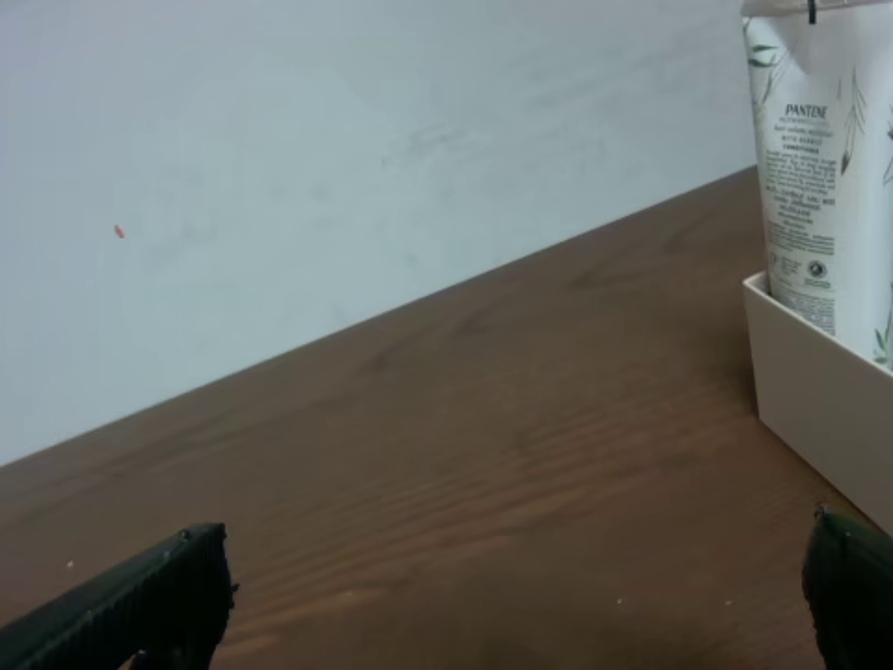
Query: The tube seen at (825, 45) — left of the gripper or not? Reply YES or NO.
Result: NO
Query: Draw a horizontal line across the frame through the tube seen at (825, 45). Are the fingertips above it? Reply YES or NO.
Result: NO.
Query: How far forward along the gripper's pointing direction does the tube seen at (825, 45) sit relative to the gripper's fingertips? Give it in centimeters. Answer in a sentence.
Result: The tube seen at (825, 45) lies ahead of the gripper tips, along the gripper axis, by 16.8 cm.
